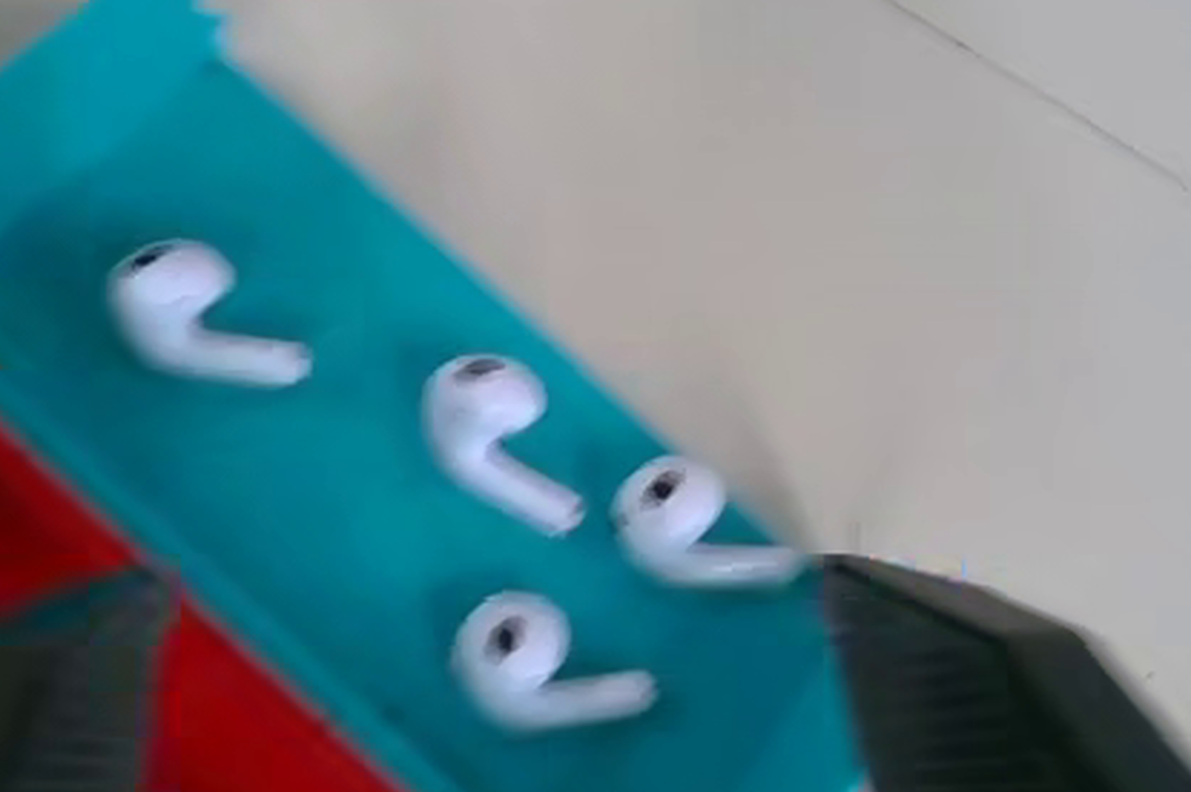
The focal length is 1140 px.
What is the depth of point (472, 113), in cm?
20.6
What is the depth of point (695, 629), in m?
0.182
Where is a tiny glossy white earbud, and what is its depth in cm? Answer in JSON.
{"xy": [518, 638], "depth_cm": 17.1}
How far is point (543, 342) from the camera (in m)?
0.194
